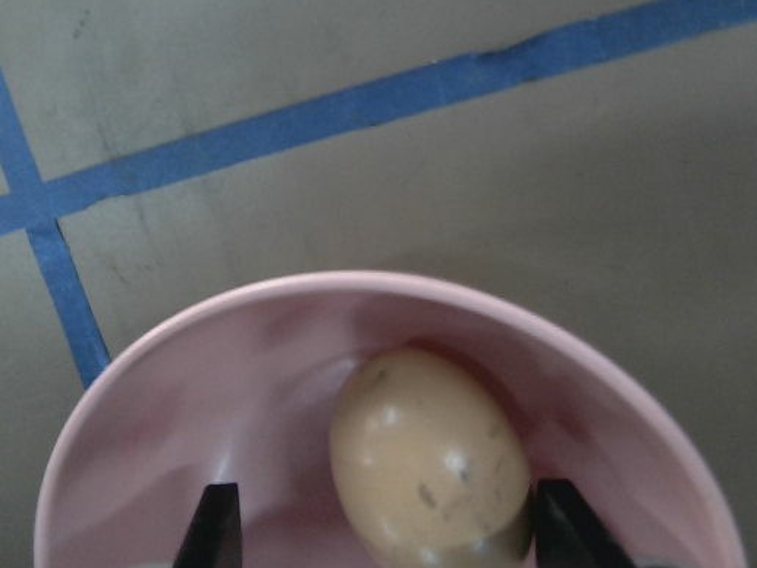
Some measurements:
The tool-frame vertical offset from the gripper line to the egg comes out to 1.9 cm up.
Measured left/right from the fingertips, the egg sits 0.8 cm to the right.
